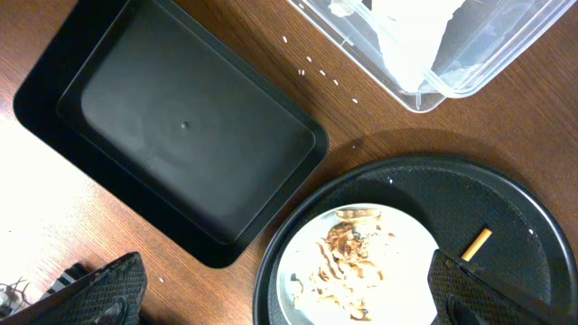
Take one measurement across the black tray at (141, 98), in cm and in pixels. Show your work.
Actual size ≈ 28.0 cm
Edges: (58, 33), (282, 205)
Size in pixels = √((282 - 58)² + (205 - 33)²) = 282 px
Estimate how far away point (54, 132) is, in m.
0.314
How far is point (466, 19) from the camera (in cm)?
30.1
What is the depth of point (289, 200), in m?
0.336
